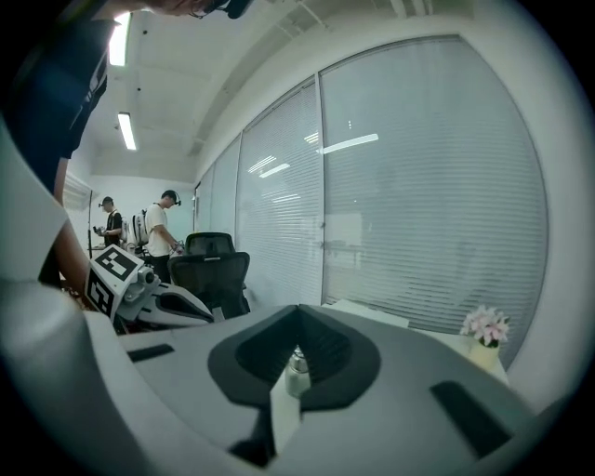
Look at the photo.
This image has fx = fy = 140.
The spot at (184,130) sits 205.8 centimeters from the camera.
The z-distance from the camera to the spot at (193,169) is 312.1 centimeters.
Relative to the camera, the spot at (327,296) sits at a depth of 71.4 centimeters.
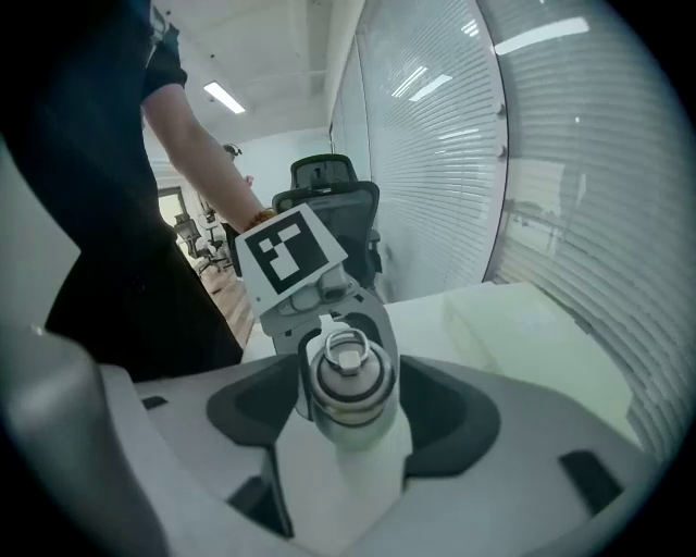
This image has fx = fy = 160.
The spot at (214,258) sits 264.2 centimeters from the camera.
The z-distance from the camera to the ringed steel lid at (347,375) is 8.6 centimeters.
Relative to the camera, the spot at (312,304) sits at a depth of 14.4 centimeters.
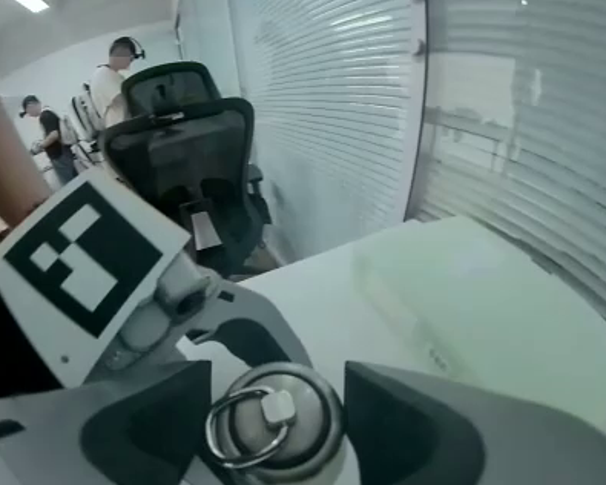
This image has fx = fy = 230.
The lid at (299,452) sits 6.9 centimeters from the camera.
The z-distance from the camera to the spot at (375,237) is 42.5 centimeters.
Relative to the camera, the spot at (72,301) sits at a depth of 6.5 centimeters.
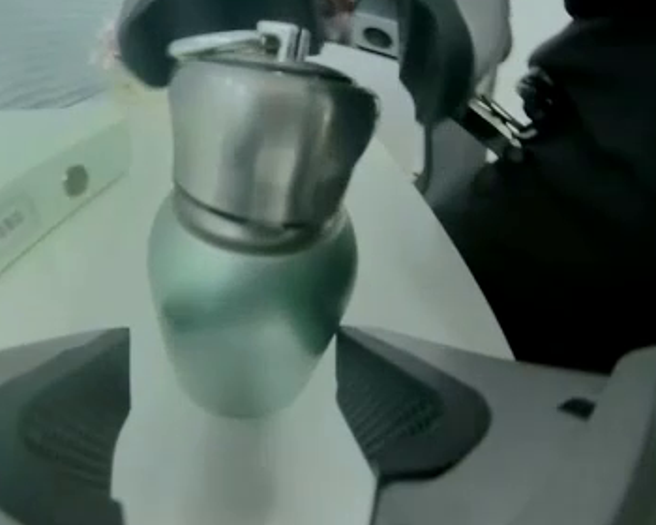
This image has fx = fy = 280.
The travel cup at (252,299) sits 6.0 centimeters from the camera.
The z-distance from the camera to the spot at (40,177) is 12.0 centimeters.
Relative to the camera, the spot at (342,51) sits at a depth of 64.7 centimeters.
